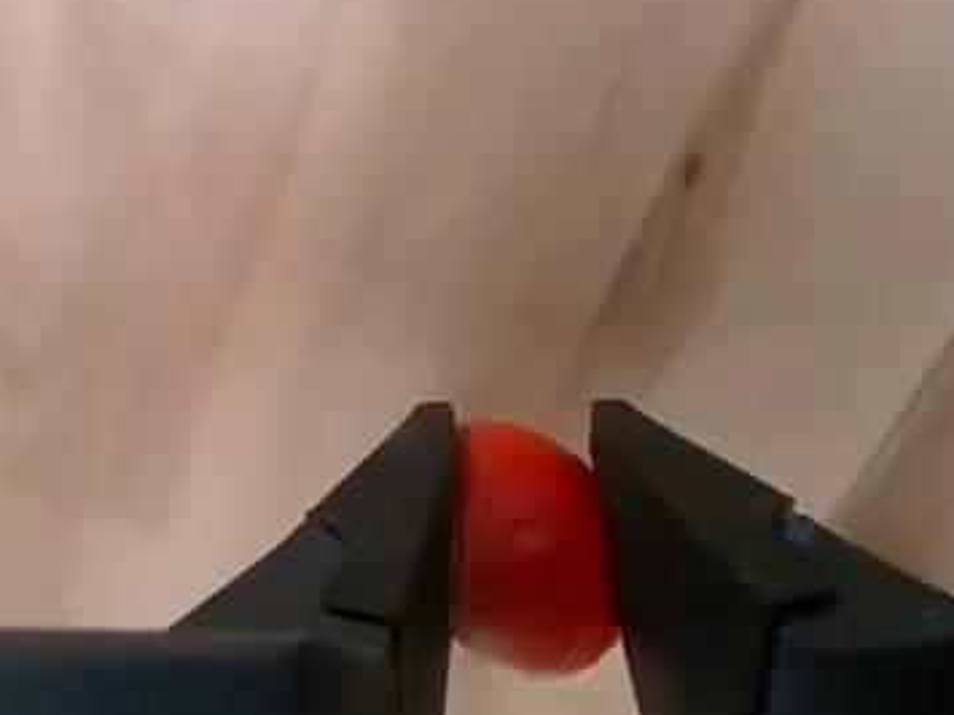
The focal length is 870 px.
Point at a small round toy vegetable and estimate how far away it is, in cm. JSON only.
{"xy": [530, 592], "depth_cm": 9.0}
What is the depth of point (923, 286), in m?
0.12
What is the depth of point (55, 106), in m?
0.11
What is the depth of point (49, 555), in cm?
13.8
